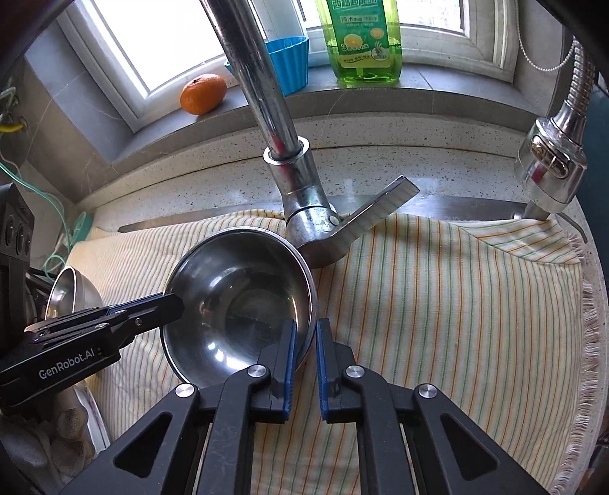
The point at <430, 372> lies at roughly 0.137 m from the camera.
The point at <164, 330> lies at roughly 0.137 m from the camera.
The point at <405, 330> lies at roughly 0.154 m from the camera.
The point at <405, 211> lies at roughly 0.226 m from the camera.
The point at <406, 333> lies at roughly 0.153 m from the camera.
The point at <407, 113> lies at roughly 0.234 m from the camera.
As far as I can tell, the point at <390, 400> is 0.062 m from the camera.
The Euclidean distance from the point at <407, 113> to the point at <164, 330> measures 0.343 m.
